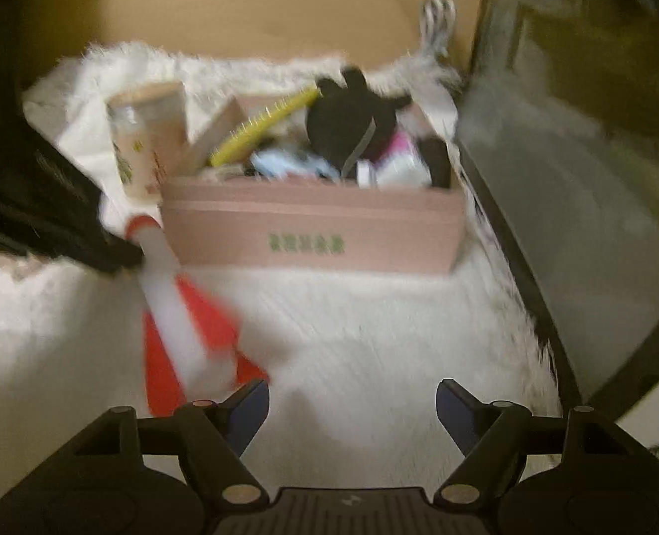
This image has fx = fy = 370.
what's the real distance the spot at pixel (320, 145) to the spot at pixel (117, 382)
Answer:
About 208 mm
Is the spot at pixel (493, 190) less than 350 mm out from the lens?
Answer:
Yep
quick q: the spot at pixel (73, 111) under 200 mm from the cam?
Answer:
Nope
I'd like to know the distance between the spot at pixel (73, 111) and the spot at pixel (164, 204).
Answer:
About 328 mm
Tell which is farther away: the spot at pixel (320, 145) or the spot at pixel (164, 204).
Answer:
The spot at pixel (320, 145)
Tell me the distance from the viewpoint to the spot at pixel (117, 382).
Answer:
About 165 mm
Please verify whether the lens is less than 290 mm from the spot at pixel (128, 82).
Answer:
Nope
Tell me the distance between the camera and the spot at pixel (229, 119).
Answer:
About 331 mm
